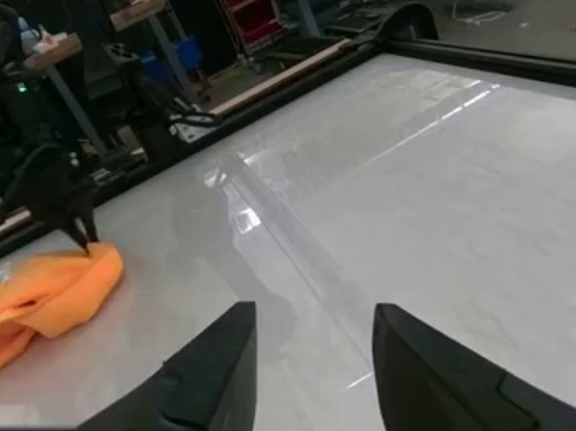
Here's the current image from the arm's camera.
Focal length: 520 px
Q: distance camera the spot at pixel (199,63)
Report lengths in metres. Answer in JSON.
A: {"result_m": 3.723}
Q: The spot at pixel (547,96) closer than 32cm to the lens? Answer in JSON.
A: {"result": false}
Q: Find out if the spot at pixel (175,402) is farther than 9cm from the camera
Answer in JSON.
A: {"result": false}
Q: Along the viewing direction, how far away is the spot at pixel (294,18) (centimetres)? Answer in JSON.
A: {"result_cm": 336.0}
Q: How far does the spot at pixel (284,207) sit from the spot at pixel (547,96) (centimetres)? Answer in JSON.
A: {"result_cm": 27.1}
